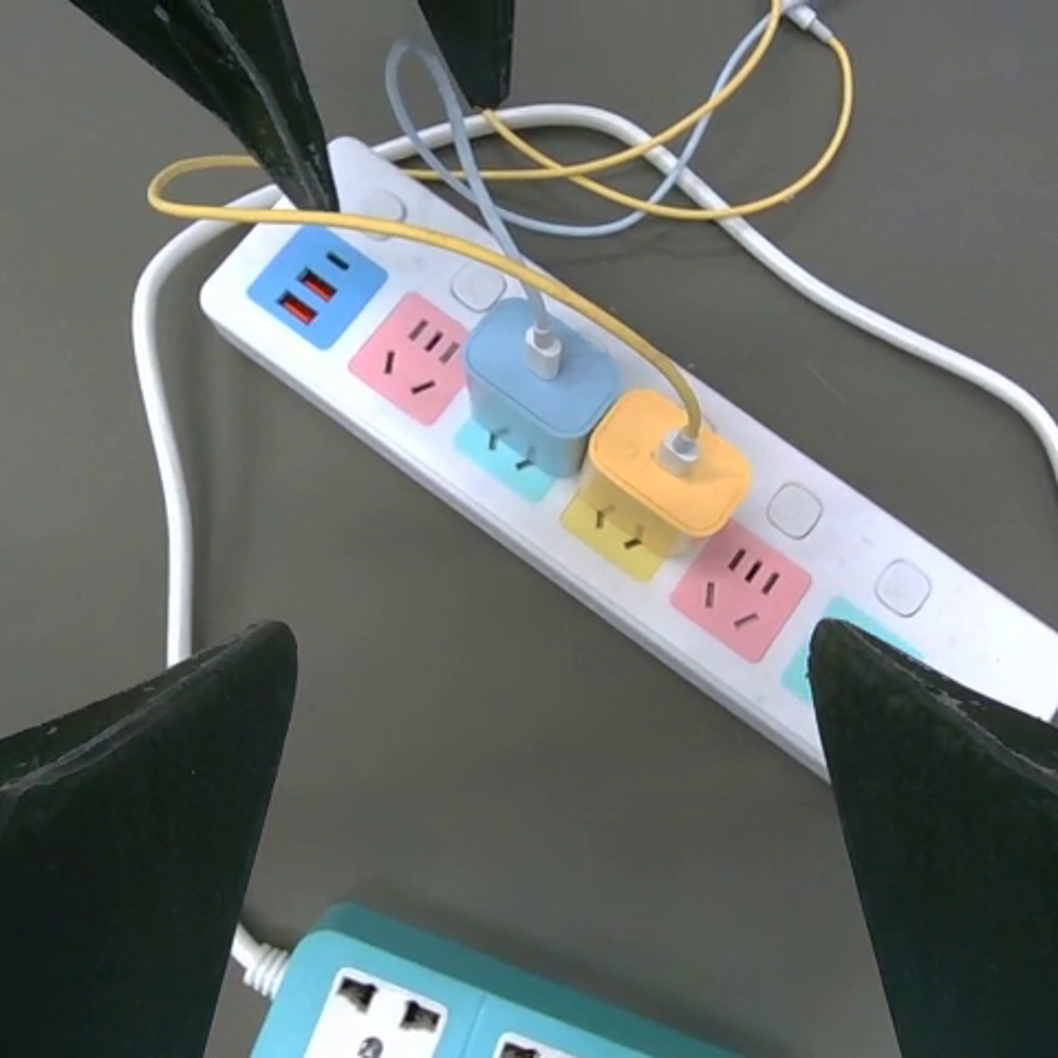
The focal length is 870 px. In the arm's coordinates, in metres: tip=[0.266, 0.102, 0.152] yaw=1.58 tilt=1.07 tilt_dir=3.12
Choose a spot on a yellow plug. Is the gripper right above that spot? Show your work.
Yellow plug: at (671, 508)
Going straight down, the gripper lands at: (525, 678)
Gap right in the image ≈ 0.034 m
Gap up in the image ≈ 0.042 m
Image right, in the arm's axes = (cos(yaw), sin(yaw)) = (cos(1.58), sin(1.58)) = (-0.009, 1.000)
Image up, in the arm's axes = (-sin(yaw), cos(yaw)) = (-1.000, -0.009)
Move = gap right * image right + gap up * image up = 0.034 * (-0.009, 1.000) + 0.042 * (-1.000, -0.009) = (-0.042, 0.034) m
Goal = tip + move = (0.266, 0.102) + (-0.042, 0.034) = (0.224, 0.136) m
Distance to move = sqrt((-0.042)^2 + 0.034^2) = 0.054 m
Lined up (within 0.02 m)? 0.054 >= 0.02, so no
